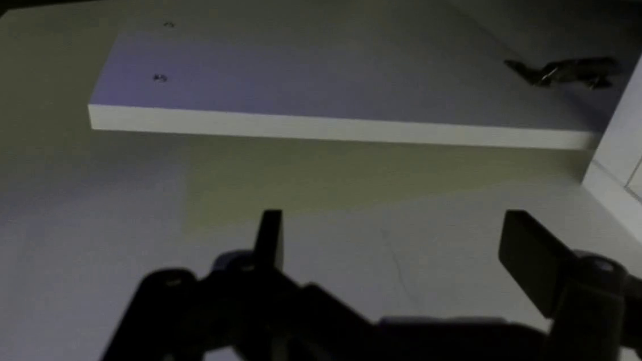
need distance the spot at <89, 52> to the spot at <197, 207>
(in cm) 40.1 centimeters
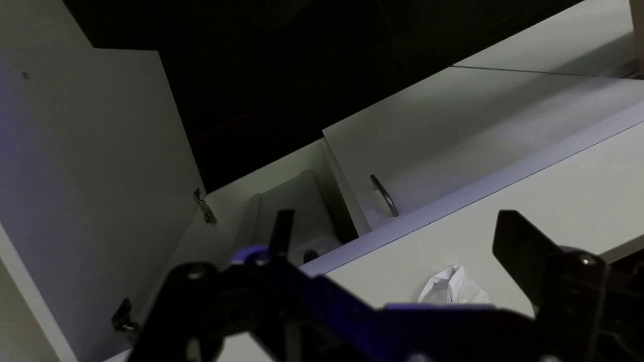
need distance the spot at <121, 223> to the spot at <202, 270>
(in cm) 66.3 centimeters
